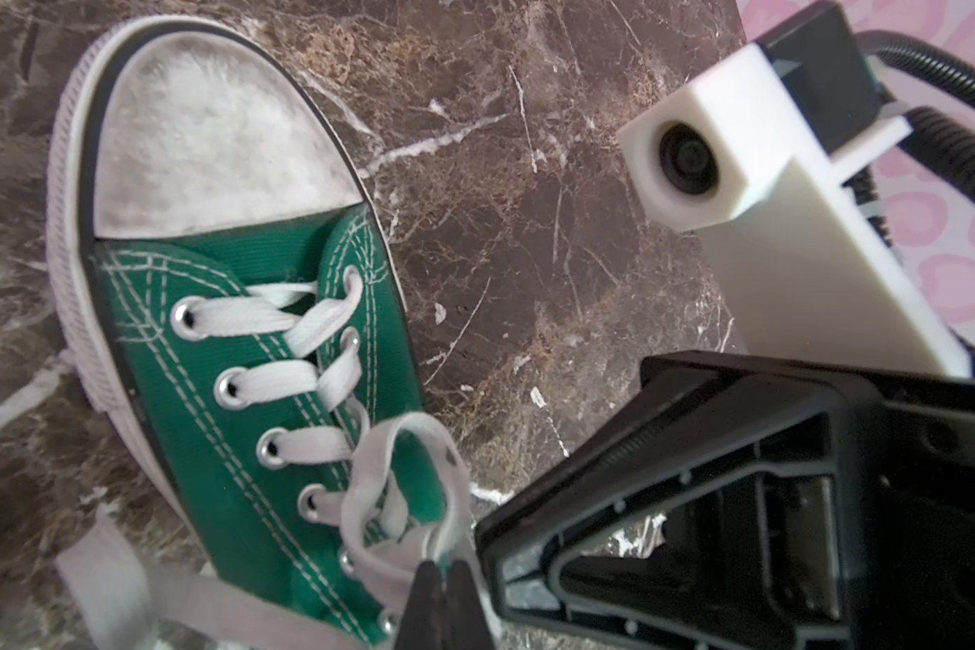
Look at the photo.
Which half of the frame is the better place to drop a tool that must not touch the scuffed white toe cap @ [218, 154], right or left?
right
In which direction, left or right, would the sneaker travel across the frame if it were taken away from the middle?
left
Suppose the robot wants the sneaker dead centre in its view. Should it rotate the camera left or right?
left
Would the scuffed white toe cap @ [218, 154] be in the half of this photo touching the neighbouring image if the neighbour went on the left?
yes
